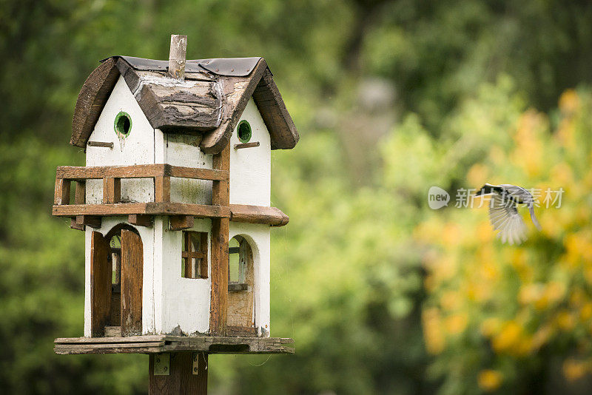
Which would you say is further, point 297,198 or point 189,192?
point 297,198

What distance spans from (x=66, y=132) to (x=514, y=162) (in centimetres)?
625

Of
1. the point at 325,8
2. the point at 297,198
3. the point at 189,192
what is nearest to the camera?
the point at 189,192

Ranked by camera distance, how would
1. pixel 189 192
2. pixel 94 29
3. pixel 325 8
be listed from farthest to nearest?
pixel 325 8
pixel 94 29
pixel 189 192

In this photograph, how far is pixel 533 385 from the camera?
2917 centimetres

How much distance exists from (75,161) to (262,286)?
1.69 m

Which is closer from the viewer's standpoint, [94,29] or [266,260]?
[266,260]

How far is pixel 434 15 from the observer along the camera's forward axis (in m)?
31.7

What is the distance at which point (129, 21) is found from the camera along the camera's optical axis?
24.0 m

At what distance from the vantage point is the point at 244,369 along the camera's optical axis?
27719 mm

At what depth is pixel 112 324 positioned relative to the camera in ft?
30.1

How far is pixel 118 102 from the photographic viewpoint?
9.12m

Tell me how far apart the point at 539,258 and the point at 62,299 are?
5860 millimetres

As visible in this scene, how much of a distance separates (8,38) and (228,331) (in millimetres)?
11042

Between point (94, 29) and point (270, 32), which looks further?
point (270, 32)

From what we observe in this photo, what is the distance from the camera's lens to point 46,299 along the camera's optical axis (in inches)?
885

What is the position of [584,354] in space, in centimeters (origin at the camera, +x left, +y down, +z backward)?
(-359, 196, -2266)

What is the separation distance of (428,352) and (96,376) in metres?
6.20

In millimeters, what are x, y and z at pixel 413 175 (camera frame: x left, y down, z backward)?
(-1490, -277, -23141)

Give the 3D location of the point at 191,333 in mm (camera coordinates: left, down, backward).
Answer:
(491, 640, -8539)

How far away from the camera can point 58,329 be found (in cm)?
2355

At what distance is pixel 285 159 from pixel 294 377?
4261 millimetres

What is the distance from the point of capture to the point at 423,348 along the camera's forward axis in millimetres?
31125
